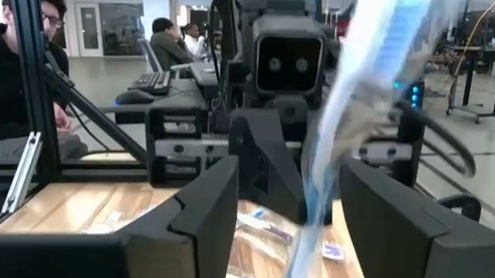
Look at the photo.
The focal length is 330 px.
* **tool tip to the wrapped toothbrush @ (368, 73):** 1.6 in
